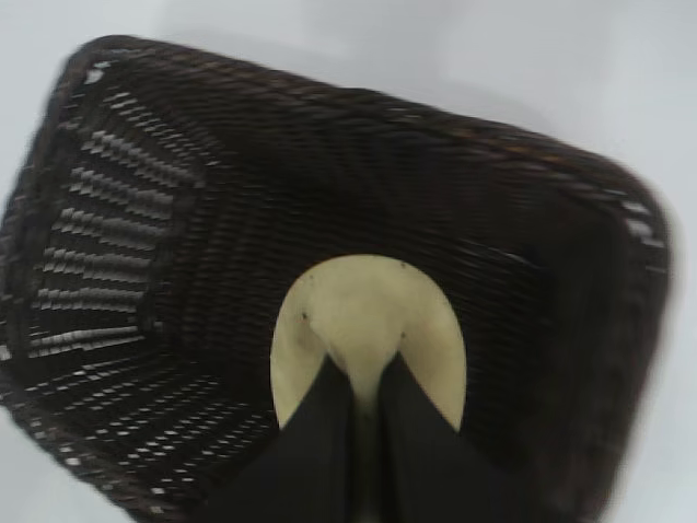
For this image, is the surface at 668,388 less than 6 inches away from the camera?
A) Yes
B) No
B
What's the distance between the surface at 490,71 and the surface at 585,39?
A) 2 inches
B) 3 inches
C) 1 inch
A
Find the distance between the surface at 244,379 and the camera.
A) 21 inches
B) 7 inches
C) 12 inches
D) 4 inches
C
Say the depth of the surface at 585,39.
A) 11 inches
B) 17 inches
A
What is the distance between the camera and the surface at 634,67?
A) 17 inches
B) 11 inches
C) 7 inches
B
